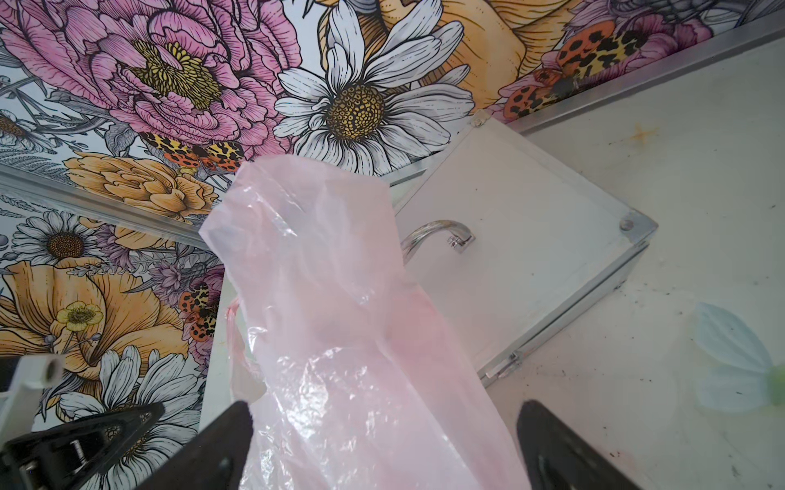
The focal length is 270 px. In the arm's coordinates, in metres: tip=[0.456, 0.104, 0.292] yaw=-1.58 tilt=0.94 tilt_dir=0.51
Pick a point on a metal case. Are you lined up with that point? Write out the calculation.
Metal case: pixel (531, 255)
Going straight down, the gripper lands at: (526, 371)
Gap right in the picture: about 0.038 m
Gap up in the picture: about 0.080 m
Picture right, in the arm's axes = (cos(yaw), sin(yaw)) = (cos(-1.58), sin(-1.58)) = (-0.009, -1.000)
Picture up, in the arm's axes = (-sin(yaw), cos(yaw)) = (1.000, -0.009)
Move = gap right * picture right + gap up * picture up = 0.038 * (-0.009, -1.000) + 0.080 * (1.000, -0.009) = (0.080, -0.039) m
New position = tip + move = (0.456, 0.104) + (0.080, -0.039) = (0.536, 0.065) m
Distance to move = sqrt(0.080^2 + (-0.039)^2) = 0.089 m
Lined up (within 0.02 m)? 0.089 >= 0.02, so no
